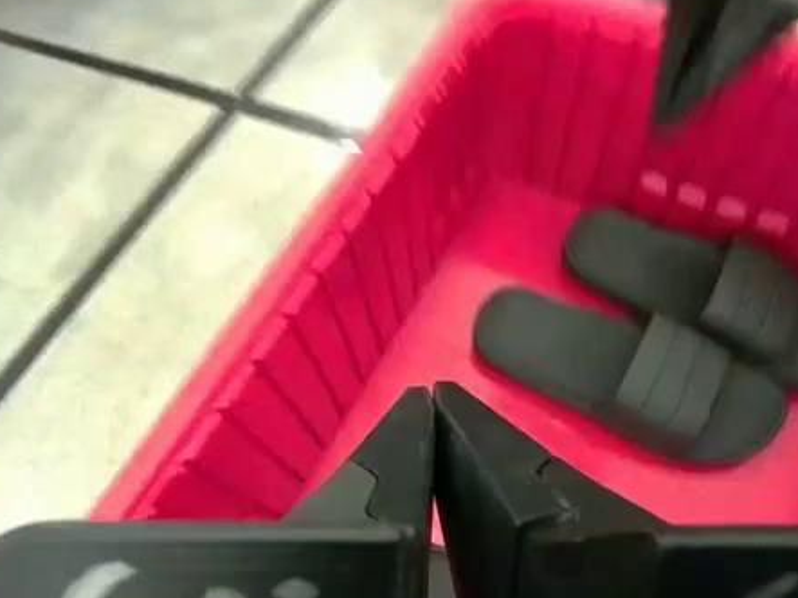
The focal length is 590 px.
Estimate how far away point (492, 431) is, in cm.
8.3
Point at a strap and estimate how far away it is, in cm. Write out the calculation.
Position in the image: (752, 312)
Edges: (718, 283), (797, 323)
Size in pixels = sqrt((797 - 718)^2 + (323 - 283)^2) = 89 px
Actual size: about 6.8 cm
Distance = focal length * actual size / size in pixels = 590 * 6.8 / 89 = 45.1 cm
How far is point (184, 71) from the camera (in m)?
2.223
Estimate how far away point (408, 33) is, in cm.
208.5
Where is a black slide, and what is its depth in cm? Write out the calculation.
Position in the image: (656, 382)
Edges: (603, 422), (656, 316)
Size in pixels = sqrt((656 - 603)^2 + (422 - 316)^2) = 119 px
Actual size: about 9.1 cm
Distance = focal length * actual size / size in pixels = 590 * 9.1 / 119 = 45.1 cm
